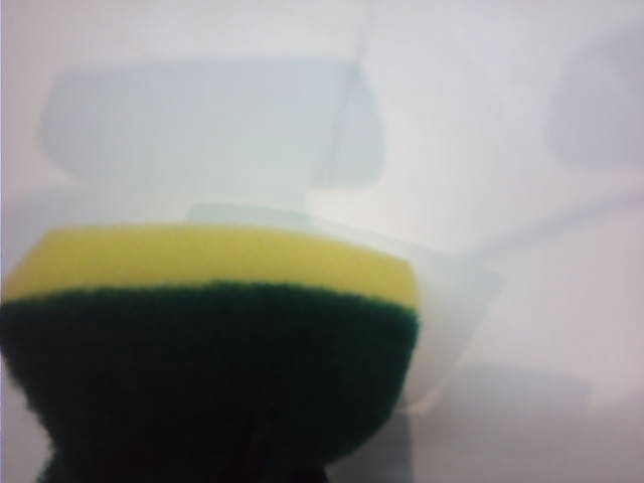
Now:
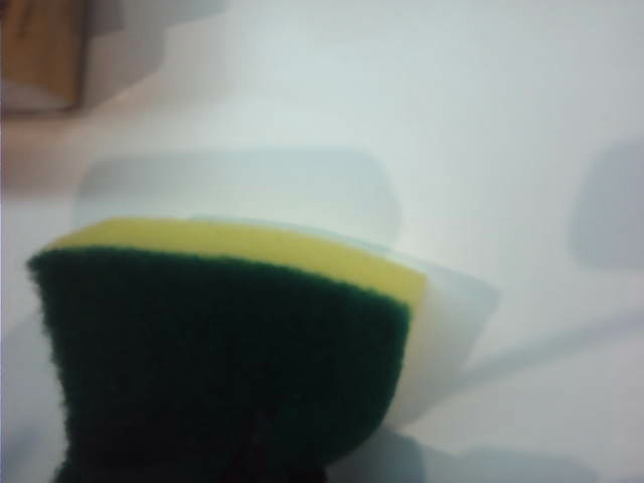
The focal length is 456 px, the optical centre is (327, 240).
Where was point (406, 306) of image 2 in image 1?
moved
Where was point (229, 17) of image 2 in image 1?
out of view
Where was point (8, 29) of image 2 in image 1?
out of view
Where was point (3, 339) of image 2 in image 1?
out of view
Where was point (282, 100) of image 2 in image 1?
out of view
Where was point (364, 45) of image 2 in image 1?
out of view
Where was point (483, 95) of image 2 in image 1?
out of view
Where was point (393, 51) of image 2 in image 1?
out of view
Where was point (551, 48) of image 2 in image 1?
out of view
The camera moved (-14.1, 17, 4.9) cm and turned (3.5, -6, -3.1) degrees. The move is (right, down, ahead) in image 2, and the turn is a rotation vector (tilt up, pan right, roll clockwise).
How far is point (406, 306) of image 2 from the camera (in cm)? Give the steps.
Same point in image 1: it moved, so can't triangulate
Depth by eye ~ 8.9 cm
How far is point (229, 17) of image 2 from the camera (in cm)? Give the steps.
Same point in image 1: out of view, so can't triangulate
Depth by eye ~ 10.8 cm
